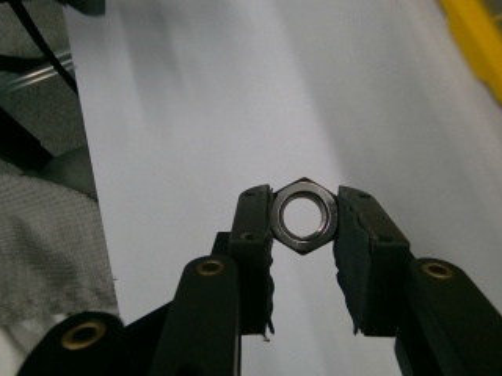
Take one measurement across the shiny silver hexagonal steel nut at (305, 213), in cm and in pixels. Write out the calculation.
Actual size ≈ 1.9 cm
Opposite edges: (286, 245), (322, 186)
Apparent size = √((322 − 286)² + (245 − 186)²) = 69 px
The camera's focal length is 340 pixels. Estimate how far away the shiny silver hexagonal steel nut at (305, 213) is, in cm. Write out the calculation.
Depth = focal length × actual size ÷ apparent size = 340 × 1.9 ÷ 69 = 9.4 cm
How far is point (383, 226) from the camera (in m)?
0.078
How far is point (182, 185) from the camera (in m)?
0.266
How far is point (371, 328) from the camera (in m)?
0.076
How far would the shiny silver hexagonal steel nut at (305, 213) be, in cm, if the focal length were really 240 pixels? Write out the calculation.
Depth = focal length × actual size ÷ apparent size = 240 × 1.9 ÷ 69 = 6.6 cm
